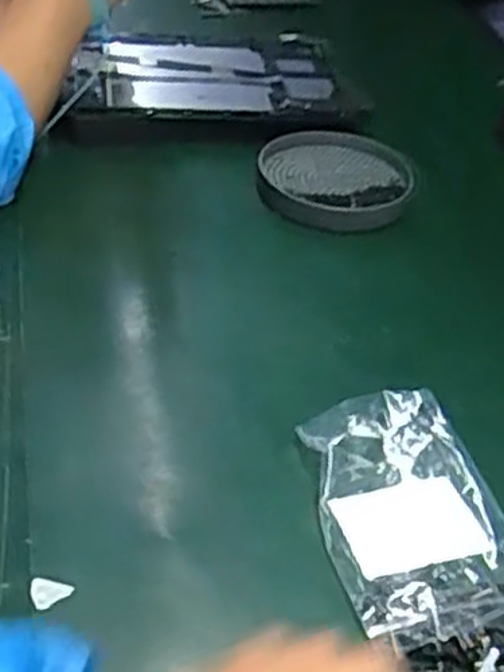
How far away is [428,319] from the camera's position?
1.851ft

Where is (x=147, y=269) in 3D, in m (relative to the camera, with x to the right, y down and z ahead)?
(-0.071, -0.045, 0.608)

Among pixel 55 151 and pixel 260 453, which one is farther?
pixel 55 151

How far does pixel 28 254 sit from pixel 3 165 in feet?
0.201

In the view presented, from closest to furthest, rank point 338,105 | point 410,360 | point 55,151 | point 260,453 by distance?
point 260,453
point 410,360
point 55,151
point 338,105

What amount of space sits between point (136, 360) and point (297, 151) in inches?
10.41

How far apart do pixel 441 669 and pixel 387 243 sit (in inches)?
12.88

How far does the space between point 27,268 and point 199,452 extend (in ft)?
0.634

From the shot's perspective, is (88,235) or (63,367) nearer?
(63,367)

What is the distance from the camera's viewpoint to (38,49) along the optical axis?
648 mm

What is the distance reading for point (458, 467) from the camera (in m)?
0.459

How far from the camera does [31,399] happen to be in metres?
0.495

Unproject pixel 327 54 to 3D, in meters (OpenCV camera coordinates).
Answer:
(0.068, -0.253, 0.831)

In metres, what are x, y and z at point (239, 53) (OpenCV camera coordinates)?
(-0.011, -0.246, 0.804)

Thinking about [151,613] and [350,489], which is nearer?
[151,613]

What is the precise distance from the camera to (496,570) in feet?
1.384

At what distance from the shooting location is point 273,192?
669 millimetres

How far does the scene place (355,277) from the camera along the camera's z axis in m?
0.601

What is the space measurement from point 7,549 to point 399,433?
20.8cm

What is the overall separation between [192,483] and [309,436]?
67 mm

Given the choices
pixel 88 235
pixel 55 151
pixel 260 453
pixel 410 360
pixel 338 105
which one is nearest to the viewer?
pixel 260 453

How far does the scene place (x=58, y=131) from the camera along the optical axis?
69.5 centimetres

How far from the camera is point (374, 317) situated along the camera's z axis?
571 mm
